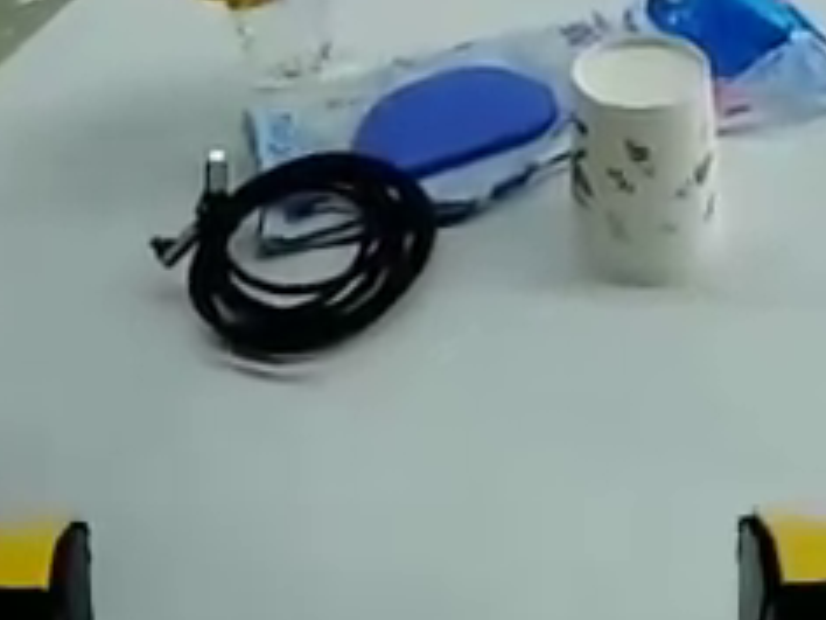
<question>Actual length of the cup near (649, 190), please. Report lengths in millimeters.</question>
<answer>94</answer>
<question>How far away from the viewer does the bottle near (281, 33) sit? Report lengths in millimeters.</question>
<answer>436</answer>
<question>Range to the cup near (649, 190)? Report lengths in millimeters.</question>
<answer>263</answer>
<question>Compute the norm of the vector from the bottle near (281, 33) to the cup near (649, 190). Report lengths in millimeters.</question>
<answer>260</answer>
